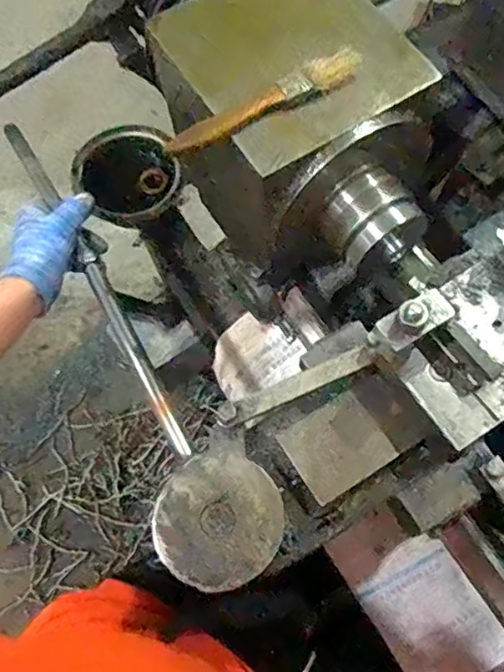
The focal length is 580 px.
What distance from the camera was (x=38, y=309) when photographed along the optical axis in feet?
1.77

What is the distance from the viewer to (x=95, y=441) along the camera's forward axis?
137.5 centimetres

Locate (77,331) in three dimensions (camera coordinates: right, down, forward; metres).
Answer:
(-0.446, -0.009, 1.511)

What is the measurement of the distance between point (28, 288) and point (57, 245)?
0.07 m

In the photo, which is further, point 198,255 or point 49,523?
point 49,523

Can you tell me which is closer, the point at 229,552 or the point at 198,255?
the point at 229,552

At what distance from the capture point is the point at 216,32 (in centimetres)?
48.1

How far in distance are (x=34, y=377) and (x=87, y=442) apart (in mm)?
233

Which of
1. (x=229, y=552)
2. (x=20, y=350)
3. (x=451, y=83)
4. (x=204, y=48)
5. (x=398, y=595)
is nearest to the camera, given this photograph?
(x=229, y=552)

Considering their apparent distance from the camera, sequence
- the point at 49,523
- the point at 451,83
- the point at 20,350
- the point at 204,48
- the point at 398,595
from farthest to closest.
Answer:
the point at 20,350, the point at 49,523, the point at 451,83, the point at 398,595, the point at 204,48

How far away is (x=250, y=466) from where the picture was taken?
1.492 feet

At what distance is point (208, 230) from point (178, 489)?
370mm

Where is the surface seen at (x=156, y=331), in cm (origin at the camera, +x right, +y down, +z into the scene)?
(-12.1, -0.5, 74.4)

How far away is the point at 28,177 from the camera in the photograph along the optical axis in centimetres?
69.6

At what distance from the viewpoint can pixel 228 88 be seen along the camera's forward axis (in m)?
0.50

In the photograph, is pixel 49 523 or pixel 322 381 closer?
pixel 322 381

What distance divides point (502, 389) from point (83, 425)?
1137 millimetres

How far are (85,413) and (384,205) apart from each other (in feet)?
3.66

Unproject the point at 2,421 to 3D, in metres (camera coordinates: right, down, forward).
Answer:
(-0.595, 0.205, 1.408)

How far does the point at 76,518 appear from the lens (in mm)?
1321

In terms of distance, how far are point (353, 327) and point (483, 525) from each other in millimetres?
201

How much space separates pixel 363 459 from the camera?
45.7cm

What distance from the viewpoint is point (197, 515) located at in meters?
0.44
